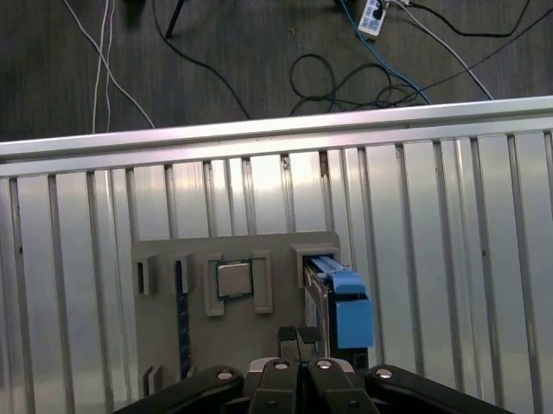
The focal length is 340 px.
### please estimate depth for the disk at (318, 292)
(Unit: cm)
22.0 centimetres.

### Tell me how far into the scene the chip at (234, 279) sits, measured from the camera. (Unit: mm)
332 millimetres.

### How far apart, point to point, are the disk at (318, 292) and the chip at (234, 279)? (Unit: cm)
13.2 centimetres.

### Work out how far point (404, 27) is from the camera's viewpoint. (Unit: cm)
122.0 centimetres.

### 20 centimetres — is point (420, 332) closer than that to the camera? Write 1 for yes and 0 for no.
0

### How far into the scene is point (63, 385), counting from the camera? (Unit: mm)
344 millimetres.

